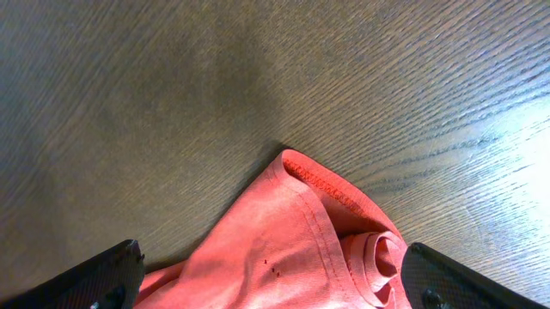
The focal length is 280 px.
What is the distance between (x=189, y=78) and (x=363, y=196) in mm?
135

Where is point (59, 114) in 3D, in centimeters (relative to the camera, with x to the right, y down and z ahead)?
(-16.9, -3.1, 22.0)

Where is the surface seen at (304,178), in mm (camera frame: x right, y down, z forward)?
(20, 16, 174)

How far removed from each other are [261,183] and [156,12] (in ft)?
0.411

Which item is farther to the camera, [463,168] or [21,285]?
[21,285]

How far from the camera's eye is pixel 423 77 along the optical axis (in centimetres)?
14.7

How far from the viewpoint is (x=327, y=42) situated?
6.02 inches

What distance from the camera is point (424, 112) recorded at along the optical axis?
0.152 m

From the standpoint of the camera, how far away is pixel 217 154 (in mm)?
195

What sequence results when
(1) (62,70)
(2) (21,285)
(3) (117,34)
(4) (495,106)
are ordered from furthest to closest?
(2) (21,285) → (1) (62,70) → (3) (117,34) → (4) (495,106)

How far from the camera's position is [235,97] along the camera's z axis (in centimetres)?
17.7

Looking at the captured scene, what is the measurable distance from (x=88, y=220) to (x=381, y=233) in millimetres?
250

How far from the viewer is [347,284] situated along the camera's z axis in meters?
0.159

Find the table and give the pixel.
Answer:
(507, 163)

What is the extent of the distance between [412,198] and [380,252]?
3.9 centimetres

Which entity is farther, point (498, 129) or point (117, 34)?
point (117, 34)

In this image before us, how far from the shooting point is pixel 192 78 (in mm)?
180

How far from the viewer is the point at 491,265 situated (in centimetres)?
17.2
